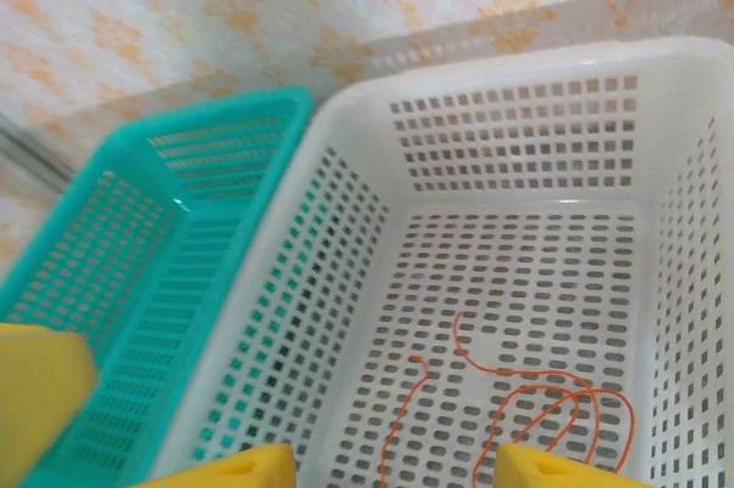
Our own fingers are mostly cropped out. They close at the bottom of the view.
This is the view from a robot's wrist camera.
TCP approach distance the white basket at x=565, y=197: 11 inches
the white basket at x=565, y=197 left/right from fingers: 5 inches to the right
